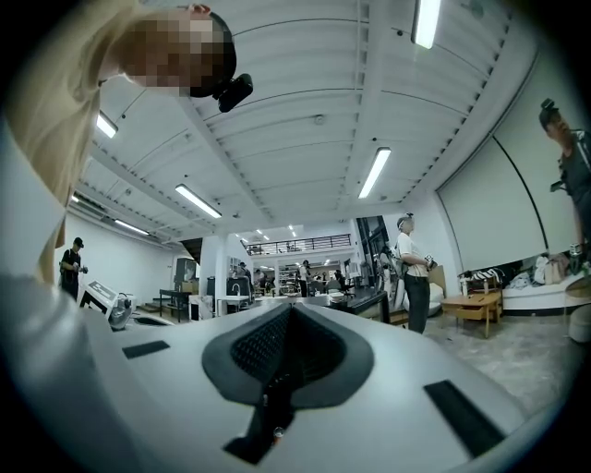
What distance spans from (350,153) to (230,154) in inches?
72.77

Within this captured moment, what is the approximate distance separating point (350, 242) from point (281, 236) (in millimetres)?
2369

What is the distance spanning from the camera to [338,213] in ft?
12.152

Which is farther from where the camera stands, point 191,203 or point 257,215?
point 257,215

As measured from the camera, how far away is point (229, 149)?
1716mm

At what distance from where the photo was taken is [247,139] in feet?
5.344

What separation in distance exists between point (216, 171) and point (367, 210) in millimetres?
3695

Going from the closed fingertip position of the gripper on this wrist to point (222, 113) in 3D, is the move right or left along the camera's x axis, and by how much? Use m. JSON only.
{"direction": "left", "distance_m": 0.840}

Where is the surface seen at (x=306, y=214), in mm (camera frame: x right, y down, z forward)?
(297, -515, 3814)

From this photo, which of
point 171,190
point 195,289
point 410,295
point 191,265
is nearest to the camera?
point 410,295

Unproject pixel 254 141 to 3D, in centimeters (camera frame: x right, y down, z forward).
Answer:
(-55.8, -125.2, 167.3)

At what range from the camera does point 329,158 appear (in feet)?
6.772

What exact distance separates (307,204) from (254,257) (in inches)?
96.84

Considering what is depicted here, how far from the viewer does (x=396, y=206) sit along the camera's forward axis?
137.79 inches

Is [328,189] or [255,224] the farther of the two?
[255,224]

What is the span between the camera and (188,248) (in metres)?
4.475

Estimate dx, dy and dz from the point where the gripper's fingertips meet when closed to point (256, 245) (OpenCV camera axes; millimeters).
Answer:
(-1306, 344, 4485)

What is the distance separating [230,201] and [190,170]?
1.125 meters

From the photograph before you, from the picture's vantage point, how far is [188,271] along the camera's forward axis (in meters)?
4.080

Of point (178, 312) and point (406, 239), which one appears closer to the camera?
point (406, 239)

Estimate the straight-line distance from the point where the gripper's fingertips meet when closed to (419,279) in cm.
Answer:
202.2

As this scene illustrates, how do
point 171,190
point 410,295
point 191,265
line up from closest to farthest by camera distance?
point 410,295
point 171,190
point 191,265

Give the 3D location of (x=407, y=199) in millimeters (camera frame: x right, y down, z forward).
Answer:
(3049, -934, 3147)

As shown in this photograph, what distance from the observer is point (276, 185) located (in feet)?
8.520

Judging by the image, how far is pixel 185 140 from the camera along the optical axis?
1.416 metres

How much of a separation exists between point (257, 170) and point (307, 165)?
854 millimetres

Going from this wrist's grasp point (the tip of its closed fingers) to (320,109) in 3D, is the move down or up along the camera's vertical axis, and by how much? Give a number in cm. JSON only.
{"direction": "up", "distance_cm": 150.8}
